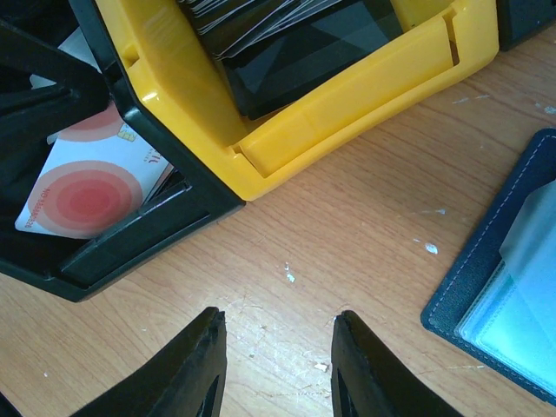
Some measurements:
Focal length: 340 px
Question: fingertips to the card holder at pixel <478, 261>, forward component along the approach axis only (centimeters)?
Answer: ~6 cm

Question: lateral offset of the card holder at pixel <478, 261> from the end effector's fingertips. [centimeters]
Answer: 9 cm right

